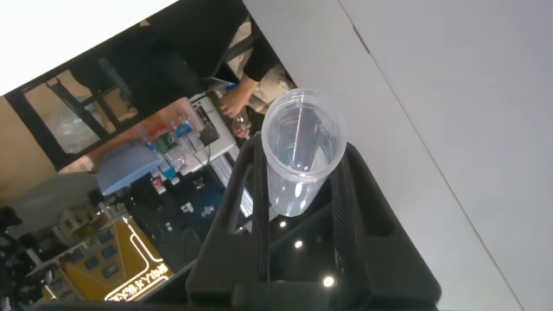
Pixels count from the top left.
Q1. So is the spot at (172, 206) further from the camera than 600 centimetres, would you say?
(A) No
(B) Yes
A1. A

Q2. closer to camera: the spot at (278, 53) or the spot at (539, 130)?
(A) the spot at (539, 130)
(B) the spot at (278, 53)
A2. A

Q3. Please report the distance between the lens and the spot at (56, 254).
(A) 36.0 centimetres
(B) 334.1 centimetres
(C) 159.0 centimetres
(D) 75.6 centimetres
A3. B

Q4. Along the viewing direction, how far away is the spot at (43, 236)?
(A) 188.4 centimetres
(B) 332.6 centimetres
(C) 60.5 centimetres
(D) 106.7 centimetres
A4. B

